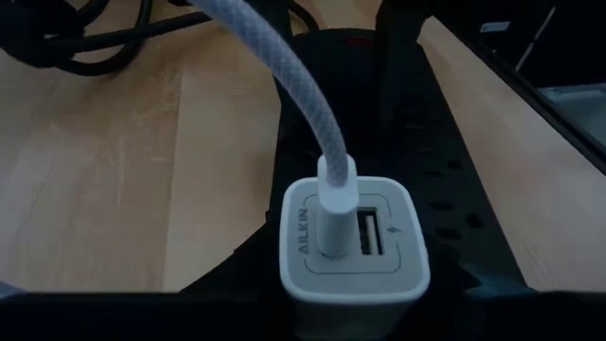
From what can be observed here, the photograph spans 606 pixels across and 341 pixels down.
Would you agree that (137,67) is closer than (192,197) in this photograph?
No

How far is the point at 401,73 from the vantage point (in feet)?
0.532

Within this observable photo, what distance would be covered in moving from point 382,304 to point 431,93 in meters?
0.179

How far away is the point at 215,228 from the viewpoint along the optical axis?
161mm

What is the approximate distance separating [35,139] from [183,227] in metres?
0.145

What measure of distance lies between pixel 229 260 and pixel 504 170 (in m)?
0.196

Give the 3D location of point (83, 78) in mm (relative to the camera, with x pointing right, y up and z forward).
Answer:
(-196, 84, 269)

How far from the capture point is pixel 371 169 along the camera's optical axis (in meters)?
0.166

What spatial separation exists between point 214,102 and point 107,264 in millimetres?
145

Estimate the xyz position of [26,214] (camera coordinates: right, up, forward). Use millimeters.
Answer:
(-152, -23, 166)

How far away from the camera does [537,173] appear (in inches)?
7.77

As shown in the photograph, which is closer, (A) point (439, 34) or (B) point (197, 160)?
(B) point (197, 160)

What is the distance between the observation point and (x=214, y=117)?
0.235m

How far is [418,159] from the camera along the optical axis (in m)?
0.171

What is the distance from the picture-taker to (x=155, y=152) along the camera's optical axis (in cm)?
20.8

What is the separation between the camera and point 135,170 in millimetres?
186

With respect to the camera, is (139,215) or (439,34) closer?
(139,215)

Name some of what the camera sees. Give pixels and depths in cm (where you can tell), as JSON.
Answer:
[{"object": "USB", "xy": [318, 101]}, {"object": "white adapter", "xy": [355, 248], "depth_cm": 7.0}]
